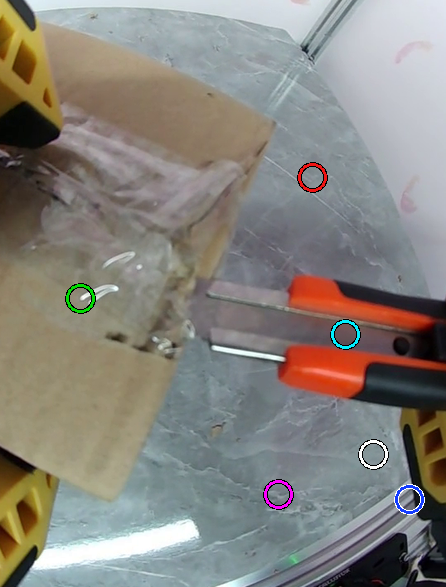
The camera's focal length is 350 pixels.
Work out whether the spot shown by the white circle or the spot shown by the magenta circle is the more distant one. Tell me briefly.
The spot shown by the white circle is the more distant one.

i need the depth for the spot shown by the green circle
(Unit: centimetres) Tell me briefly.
I'd say 7.5 cm.

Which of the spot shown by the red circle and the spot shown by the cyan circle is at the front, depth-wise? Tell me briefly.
Closer: the spot shown by the cyan circle

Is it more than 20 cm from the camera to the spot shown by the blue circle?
yes

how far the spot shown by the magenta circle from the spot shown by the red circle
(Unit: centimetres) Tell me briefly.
Roughly 31.3 cm in a straight line.

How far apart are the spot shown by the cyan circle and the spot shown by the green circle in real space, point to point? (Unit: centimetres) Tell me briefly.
6.8 cm

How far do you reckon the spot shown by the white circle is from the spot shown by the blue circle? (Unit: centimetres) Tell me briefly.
Just about 9.3 cm.

